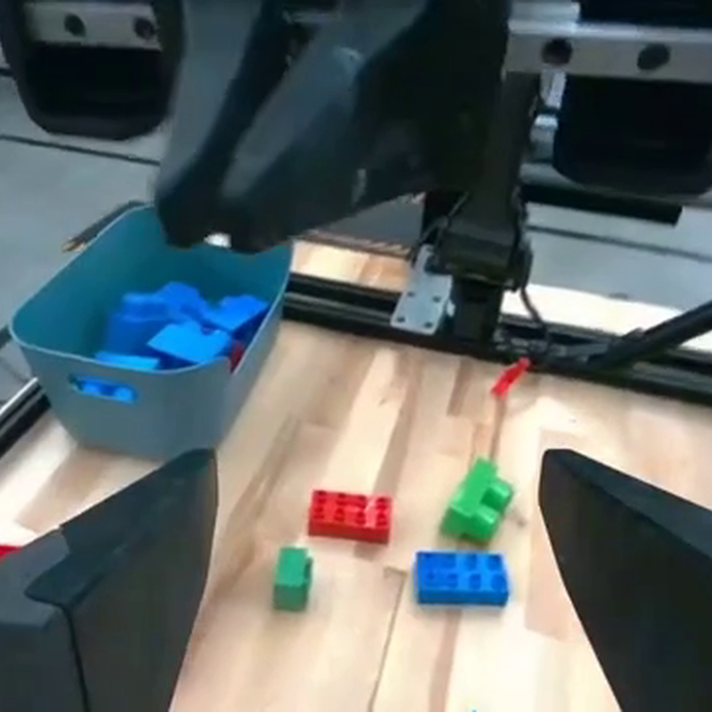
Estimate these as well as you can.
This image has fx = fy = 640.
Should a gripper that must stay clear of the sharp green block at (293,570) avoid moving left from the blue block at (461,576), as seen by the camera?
Yes.
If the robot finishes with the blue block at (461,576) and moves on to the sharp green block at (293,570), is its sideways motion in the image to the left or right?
Left.
